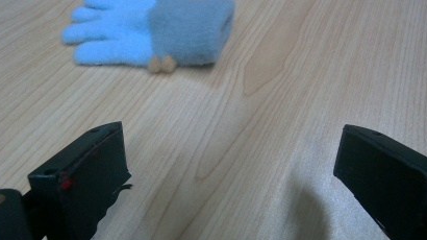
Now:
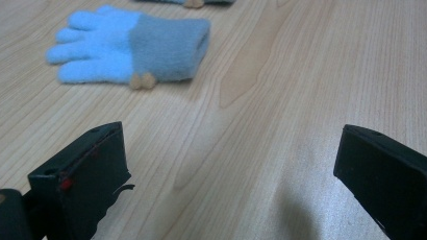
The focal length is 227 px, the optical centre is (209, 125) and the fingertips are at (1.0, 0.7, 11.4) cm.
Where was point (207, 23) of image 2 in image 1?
[232, 3]
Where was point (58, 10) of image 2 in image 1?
out of view
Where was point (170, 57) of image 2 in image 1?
[192, 39]
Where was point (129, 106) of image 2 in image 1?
[148, 91]
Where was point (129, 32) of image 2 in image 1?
[148, 12]
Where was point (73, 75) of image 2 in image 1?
[89, 56]
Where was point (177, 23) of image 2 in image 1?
[200, 3]
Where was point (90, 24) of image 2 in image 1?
[106, 3]
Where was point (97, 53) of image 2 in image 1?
[114, 34]
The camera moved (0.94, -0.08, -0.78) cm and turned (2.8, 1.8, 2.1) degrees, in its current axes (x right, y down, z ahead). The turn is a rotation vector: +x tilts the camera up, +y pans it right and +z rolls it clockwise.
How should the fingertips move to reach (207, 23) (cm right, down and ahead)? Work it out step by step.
In image 1: (232, 3)
Lens distortion: small
With the camera's turn undone = (232, 3) rotated by (-2.8, -1.8, -2.1) degrees = (220, 17)
Shift in x = 220 − 207 = 13 px
Pixels from centre = 220 − 209 = 11 px
Depth = (focal length × move right − pixels from centre × move ahead) ÷ shift = (227 × 0.94 − 11 × (-0.78)) ÷ 13 = (213.38 − (-8.58)) ÷ 13 = 221.96 ÷ 13 = 17.1 cm
Right of the camera = (x − centre x) × depth ÷ focal length = (207 − 209) × 17.1 ÷ 227 = -0.2 cm
Down from the camera = (y − centre y) × depth ÷ focal length = (23 − 125) × 17.1 ÷ 227 = -7.7 cm
From the fingertips = (right, down, depth) − fingertips = (-0.2, -7.7, 17.1) − (1.0, 0.7, 11.4) = (-1.2, -8.4, 5.7) cm
Would closing now pinch that exact spot? no
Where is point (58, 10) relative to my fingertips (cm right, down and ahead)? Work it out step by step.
In image 1: out of view, so can't triangulate
Depth by eye ≈ 22.5 cm
Right of the camera ≈ -15.1 cm
Down from the camera ≈ -11.5 cm
From the fingertips = (right, down, depth) − fingertips = (-15.1, -11.5, 22.5) − (1.0, 0.7, 11.4) = (-16.1, -12.2, 11.1) cm
Would closing now pinch that exact spot? no
